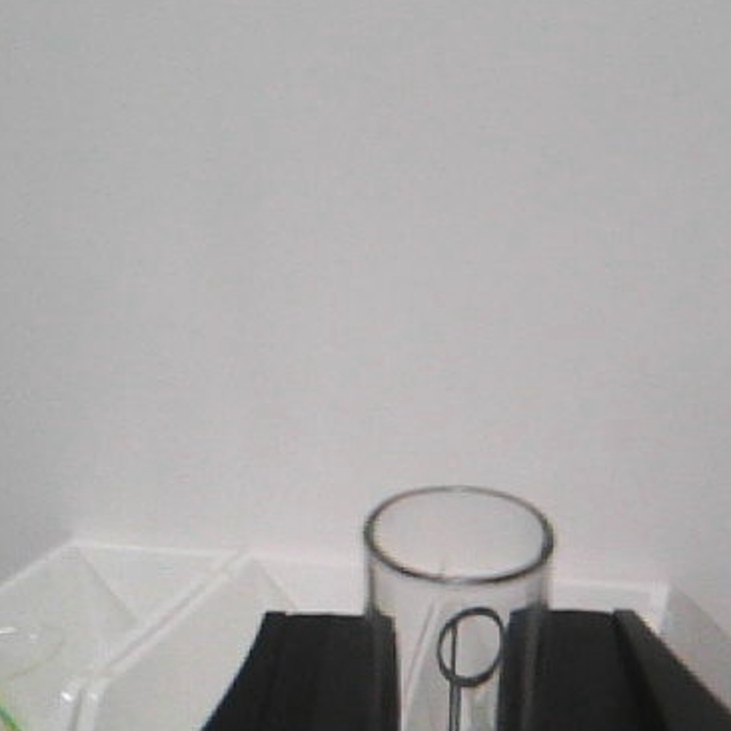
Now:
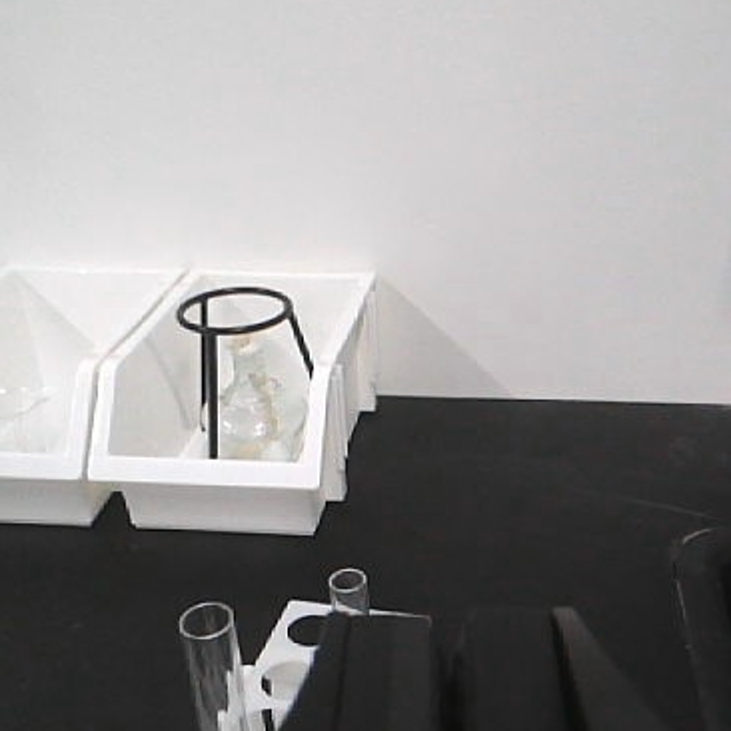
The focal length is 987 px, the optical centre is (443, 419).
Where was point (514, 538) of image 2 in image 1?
out of view
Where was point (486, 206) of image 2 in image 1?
out of view
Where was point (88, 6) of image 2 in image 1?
[355, 283]
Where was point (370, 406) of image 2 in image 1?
out of view
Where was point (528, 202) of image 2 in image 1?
out of view
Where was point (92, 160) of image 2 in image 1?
[347, 444]
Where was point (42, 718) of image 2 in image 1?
out of view
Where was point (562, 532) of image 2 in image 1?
out of view
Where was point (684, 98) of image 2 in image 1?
out of view
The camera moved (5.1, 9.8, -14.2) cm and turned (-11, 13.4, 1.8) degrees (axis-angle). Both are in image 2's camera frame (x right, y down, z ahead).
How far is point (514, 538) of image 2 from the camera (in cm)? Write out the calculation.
In image 1: out of view, so can't triangulate
Depth by eye: about 66.9 cm
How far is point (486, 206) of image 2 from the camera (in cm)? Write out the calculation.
In image 1: out of view, so can't triangulate
Depth by eye: about 77.0 cm
